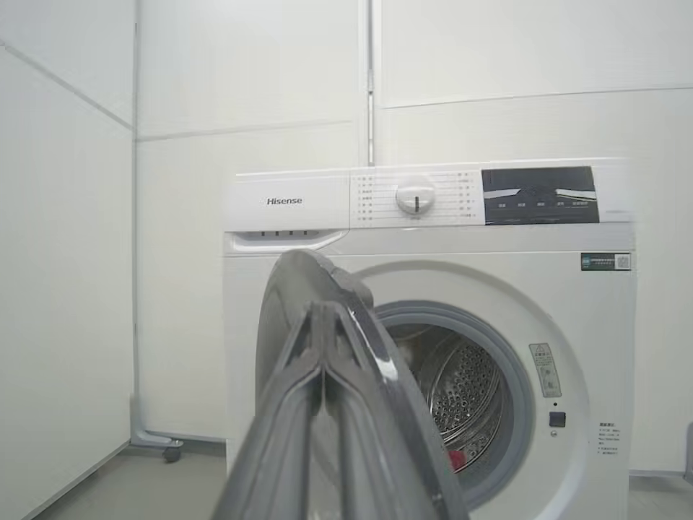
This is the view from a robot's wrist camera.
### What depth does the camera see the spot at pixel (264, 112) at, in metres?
1.089 m.

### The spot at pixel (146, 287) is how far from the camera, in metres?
1.154 m.

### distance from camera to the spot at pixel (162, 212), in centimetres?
113.9 cm.

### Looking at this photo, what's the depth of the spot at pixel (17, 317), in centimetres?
73.9 cm.

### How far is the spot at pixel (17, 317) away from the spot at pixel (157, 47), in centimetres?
92.7 cm.

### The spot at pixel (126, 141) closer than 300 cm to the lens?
Yes.

